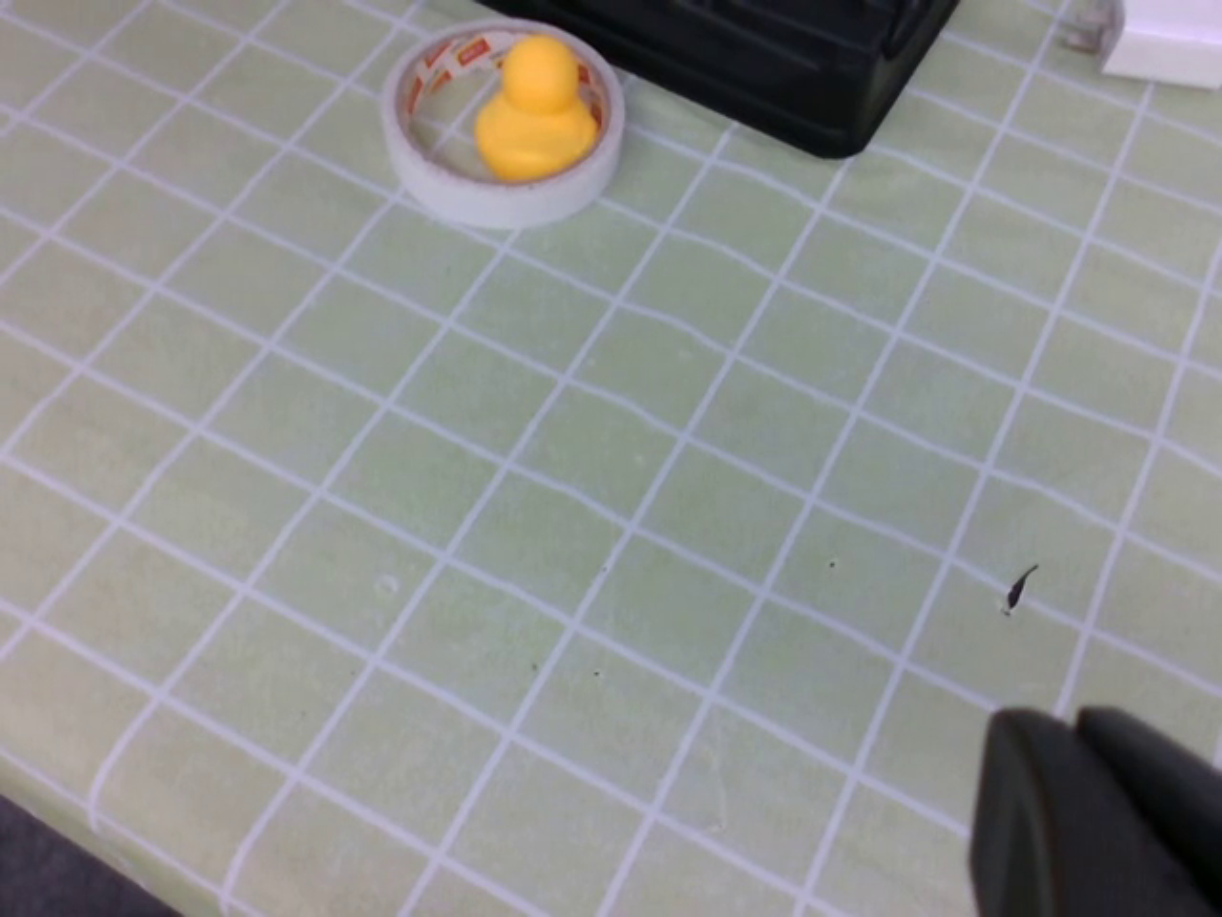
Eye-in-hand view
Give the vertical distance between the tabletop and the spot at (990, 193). 0.0 centimetres
